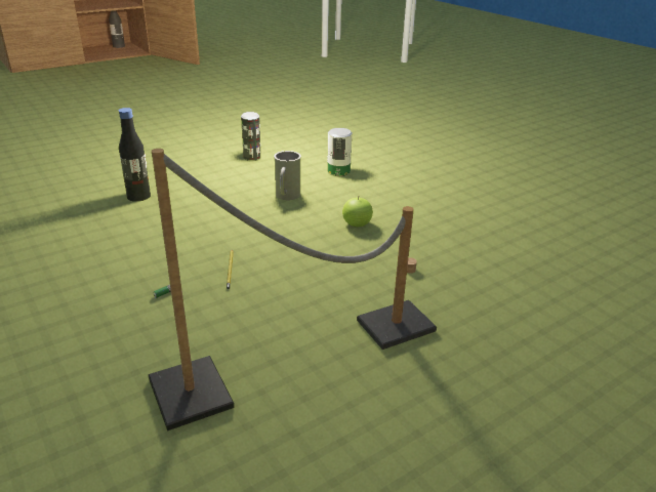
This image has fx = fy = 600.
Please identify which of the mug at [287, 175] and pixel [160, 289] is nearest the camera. pixel [160, 289]
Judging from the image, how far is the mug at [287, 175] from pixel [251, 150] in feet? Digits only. 0.9
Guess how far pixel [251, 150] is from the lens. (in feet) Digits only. 5.7
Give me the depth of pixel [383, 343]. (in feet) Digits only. 3.5
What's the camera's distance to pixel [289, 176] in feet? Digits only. 5.0
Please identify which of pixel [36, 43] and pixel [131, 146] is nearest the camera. pixel [131, 146]
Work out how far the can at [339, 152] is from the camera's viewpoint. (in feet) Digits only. 5.4
